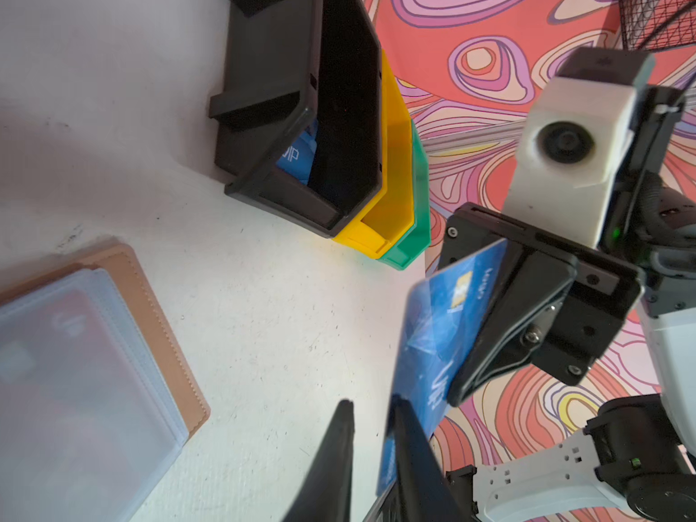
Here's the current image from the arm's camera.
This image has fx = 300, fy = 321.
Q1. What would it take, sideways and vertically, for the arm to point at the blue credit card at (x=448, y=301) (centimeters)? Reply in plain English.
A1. I'd say 2.7 centimeters right and 2.5 centimeters up.

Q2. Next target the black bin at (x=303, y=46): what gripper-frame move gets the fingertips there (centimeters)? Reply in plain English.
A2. 3.8 centimeters left, 10.7 centimeters up and 14.3 centimeters forward in the hand's frame.

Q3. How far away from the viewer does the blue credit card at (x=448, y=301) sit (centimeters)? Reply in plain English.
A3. The depth is 10.4 centimeters.

